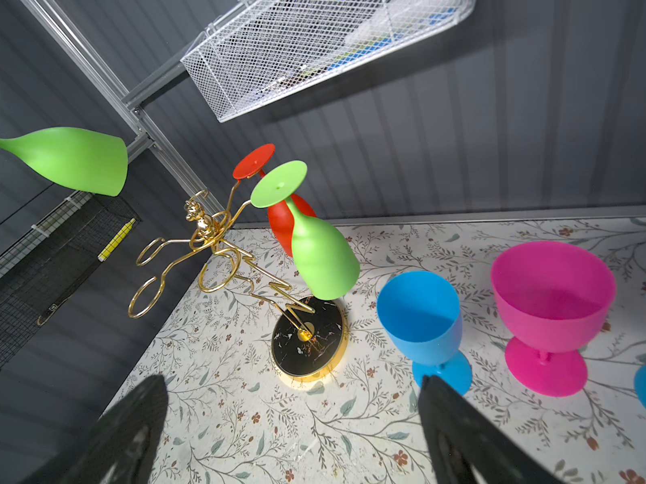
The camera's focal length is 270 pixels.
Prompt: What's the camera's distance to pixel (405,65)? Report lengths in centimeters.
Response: Roughly 42.7 centimeters from the viewpoint.

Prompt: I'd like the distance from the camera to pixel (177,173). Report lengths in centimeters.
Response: Around 82.9 centimeters.

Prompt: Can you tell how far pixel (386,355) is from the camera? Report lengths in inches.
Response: It's 17.9 inches away.

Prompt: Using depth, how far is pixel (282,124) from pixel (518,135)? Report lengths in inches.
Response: That's roughly 16.7 inches.

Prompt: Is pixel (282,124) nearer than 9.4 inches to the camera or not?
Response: no

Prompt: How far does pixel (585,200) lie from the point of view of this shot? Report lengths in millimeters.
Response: Roughly 492 millimeters.

